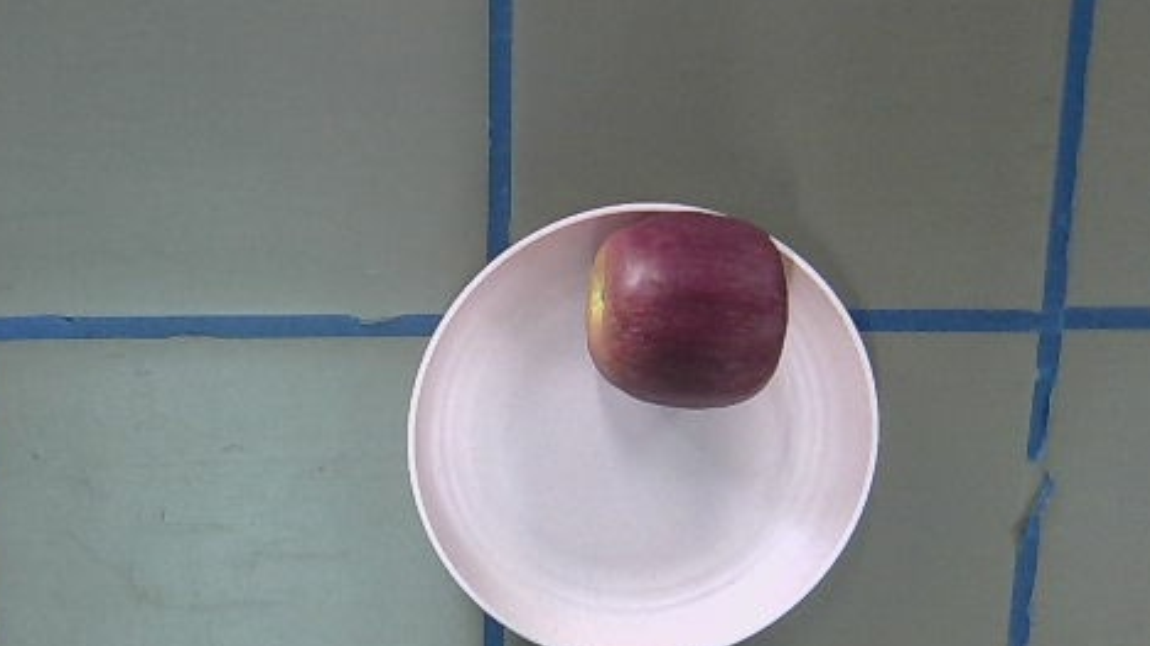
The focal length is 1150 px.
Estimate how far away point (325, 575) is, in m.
0.528
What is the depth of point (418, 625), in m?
0.532
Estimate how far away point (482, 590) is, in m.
0.503
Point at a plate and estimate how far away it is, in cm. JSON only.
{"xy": [627, 529], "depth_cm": 51.5}
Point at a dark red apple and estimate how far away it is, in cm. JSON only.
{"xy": [686, 300], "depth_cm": 42.0}
